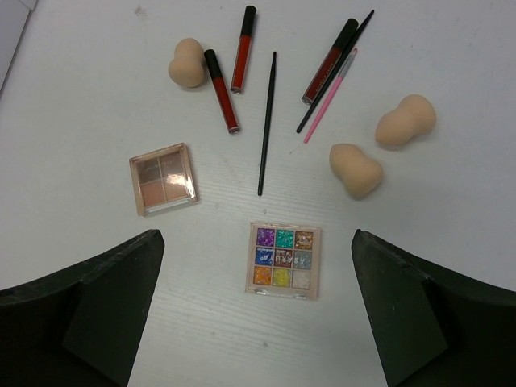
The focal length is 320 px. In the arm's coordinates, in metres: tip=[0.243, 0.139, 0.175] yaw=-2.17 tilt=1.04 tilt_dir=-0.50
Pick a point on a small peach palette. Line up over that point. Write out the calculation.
Small peach palette: at (162, 172)
Where the gripper would land: (287, 243)
Error right in the image ≈ -0.136 m
Error up in the image ≈ 0.077 m
Image right, in the arm's axes = (cos(yaw), sin(yaw)) = (cos(-2.17), sin(-2.17)) = (-0.564, -0.826)
Image up, in the arm's axes = (-sin(yaw), cos(yaw)) = (0.826, -0.564)
Move = error right × image right + error up × image up = -0.136 × (-0.564, -0.826) + 0.077 × (0.826, -0.564) = (0.140, 0.069) m
New position = tip + move = (0.243, 0.139) + (0.140, 0.069) = (0.383, 0.208) m
Length of the move = √(0.140² + 0.069²) = 0.156 m
Lined up before moving (within 0.02 m)? 0.156 ≥ 0.02, so no
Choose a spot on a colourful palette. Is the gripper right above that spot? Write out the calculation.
Colourful palette: at (284, 250)
Where the gripper would land: (287, 243)
Error right in the image ≈ -0.004 m
Error up in the image ≈ -0.007 m
Image right, in the arm's axes = (cos(yaw), sin(yaw)) = (cos(-2.17), sin(-2.17)) = (-0.564, -0.826)
Image up, in the arm's axes = (-sin(yaw), cos(yaw)) = (0.826, -0.564)
Move = error right × image right + error up × image up = -0.004 × (-0.564, -0.826) + (-0.007) × (0.826, -0.564) = (-0.004, 0.007) m
New position = tip + move = (0.243, 0.139) + (-0.004, 0.007) = (0.239, 0.146) m
Length of the move = √((-0.004)² + 0.007²) = 0.008 m
Lined up (within 0.02 m)? 0.008 < 0.02, so yes
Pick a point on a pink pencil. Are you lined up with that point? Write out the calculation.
Pink pencil: at (351, 56)
Where the gripper would land: (287, 243)
Error right in the image ≈ 0.073 m
Error up in the image ≈ 0.198 m
Image right, in the arm's axes = (cos(yaw), sin(yaw)) = (cos(-2.17), sin(-2.17)) = (-0.564, -0.826)
Image up, in the arm's axes = (-sin(yaw), cos(yaw)) = (0.826, -0.564)
Move = error right × image right + error up × image up = 0.073 × (-0.564, -0.826) + 0.198 × (0.826, -0.564) = (0.122, -0.172) m
New position = tip + move = (0.243, 0.139) + (0.122, -0.172) = (0.365, -0.033) m
Length of the move = √(0.122² + (-0.172)²) = 0.211 m
Lined up (within 0.02 m)? 0.211 ≥ 0.02, so no
